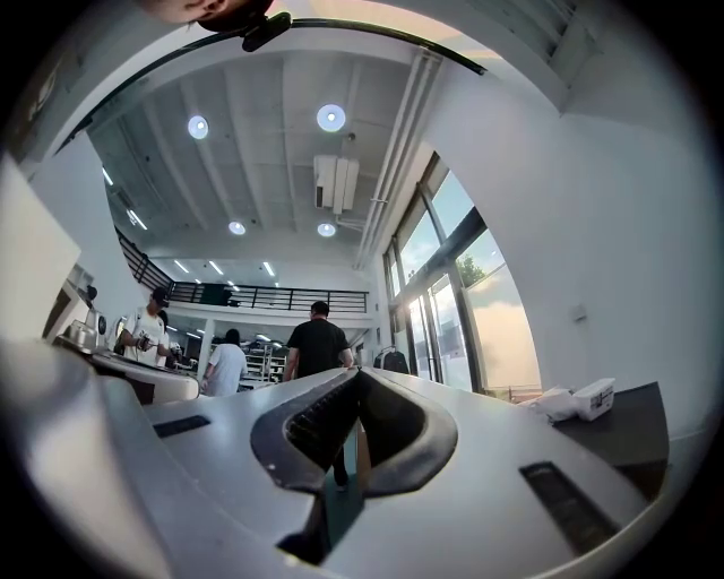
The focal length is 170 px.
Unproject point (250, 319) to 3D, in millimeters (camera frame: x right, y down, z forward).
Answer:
(-3398, 1089, 4658)

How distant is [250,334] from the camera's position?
5297 millimetres

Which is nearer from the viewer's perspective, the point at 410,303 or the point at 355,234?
the point at 410,303

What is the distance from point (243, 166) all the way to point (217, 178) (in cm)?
115.7

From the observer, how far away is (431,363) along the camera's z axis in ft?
8.166

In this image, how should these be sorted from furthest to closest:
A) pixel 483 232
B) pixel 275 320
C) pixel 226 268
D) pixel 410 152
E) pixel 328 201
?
pixel 226 268 → pixel 275 320 → pixel 328 201 → pixel 410 152 → pixel 483 232

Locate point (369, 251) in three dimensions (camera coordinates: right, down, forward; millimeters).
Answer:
(260, -1079, 5609)

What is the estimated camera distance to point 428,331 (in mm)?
2701

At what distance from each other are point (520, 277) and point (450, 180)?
6.846ft

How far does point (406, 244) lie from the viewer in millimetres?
3915

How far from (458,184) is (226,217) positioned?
7.160 m

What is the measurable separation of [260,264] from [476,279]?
21.483ft

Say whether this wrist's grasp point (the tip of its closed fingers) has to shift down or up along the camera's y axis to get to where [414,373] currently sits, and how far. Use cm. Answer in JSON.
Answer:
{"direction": "down", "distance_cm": 166.5}

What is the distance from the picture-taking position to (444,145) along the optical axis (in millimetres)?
1834

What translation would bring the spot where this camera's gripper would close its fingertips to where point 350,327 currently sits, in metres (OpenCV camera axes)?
(-0.346, 1.292, 5.081)

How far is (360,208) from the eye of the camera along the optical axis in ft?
16.256

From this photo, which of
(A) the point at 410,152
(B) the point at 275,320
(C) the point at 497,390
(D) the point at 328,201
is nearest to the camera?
(C) the point at 497,390

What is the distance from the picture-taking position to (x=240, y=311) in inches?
183.78

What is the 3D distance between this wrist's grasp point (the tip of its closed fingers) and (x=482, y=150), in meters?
2.187

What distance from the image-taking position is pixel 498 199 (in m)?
1.183

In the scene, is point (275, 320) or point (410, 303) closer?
point (410, 303)

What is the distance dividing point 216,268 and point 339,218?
552.7cm

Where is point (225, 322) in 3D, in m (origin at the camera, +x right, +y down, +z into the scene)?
(-4.663, 1.338, 4.904)

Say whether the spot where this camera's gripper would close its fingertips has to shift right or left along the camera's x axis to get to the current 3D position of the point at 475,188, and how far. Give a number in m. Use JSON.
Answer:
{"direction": "right", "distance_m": 1.175}

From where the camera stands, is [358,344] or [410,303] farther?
[358,344]

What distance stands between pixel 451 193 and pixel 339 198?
9.553 ft

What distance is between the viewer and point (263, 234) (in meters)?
5.907
